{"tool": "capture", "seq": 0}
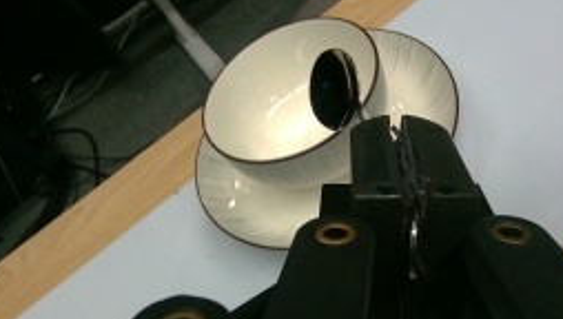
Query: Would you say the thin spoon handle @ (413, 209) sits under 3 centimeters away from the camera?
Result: no
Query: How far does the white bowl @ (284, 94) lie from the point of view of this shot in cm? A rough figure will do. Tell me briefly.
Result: 33 centimeters from the camera.
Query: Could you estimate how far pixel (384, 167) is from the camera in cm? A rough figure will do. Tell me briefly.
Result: Looks like 9 centimeters.
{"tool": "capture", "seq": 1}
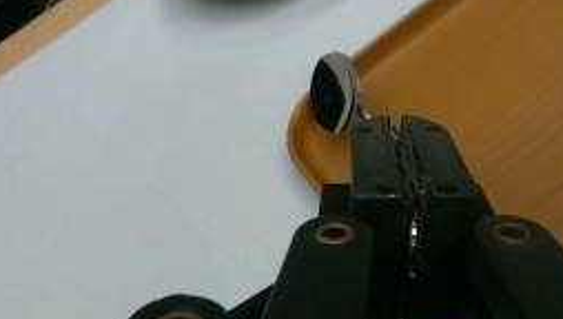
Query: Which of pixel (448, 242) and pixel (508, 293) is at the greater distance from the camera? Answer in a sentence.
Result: It would be pixel (448, 242).
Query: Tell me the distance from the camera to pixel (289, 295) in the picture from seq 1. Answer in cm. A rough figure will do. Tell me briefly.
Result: 6 centimeters, roughly.
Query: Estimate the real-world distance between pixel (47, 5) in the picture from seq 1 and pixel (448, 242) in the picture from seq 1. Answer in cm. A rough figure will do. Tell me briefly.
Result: Best guess: 207 centimeters.
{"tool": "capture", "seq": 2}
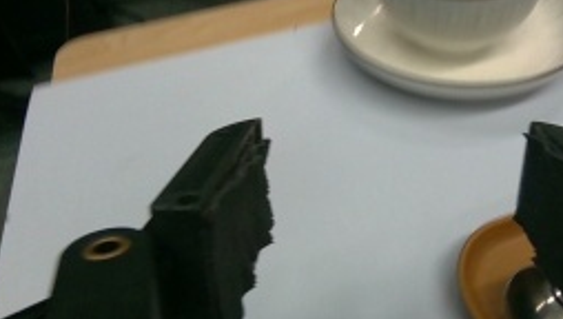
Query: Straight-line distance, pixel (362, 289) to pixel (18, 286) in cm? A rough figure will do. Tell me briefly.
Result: About 17 centimeters, straight-line.
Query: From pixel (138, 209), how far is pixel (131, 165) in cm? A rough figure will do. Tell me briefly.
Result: Estimated: 4 centimeters.
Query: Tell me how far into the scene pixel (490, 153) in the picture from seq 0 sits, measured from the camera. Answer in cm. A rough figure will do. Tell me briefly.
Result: Estimated at 28 centimeters.
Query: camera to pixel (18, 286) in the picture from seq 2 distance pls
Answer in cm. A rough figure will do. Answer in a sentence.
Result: That's 26 centimeters.
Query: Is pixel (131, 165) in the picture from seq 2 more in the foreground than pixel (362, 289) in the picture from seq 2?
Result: no
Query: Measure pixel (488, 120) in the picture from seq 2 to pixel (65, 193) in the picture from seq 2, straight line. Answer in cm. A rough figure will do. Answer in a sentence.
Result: I'd say 26 centimeters.
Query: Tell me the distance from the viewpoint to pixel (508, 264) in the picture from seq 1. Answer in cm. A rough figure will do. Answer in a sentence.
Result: It's 6 centimeters away.
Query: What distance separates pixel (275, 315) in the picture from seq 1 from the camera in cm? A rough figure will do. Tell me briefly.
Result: About 6 centimeters from the camera.
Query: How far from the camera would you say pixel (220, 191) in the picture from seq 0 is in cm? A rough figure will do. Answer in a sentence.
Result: That's 32 centimeters.
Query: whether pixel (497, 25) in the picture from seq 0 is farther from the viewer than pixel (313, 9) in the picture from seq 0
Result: no
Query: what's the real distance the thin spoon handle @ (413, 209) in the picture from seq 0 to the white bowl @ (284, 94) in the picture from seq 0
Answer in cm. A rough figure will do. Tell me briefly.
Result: Estimated: 25 centimeters.
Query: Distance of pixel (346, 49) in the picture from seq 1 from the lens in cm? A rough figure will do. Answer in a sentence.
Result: The depth is 27 centimeters.
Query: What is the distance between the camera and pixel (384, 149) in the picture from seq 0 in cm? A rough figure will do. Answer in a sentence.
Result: I'd estimate 10 centimeters.
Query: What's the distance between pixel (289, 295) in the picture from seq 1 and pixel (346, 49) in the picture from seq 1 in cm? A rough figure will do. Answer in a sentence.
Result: They're about 23 centimeters apart.
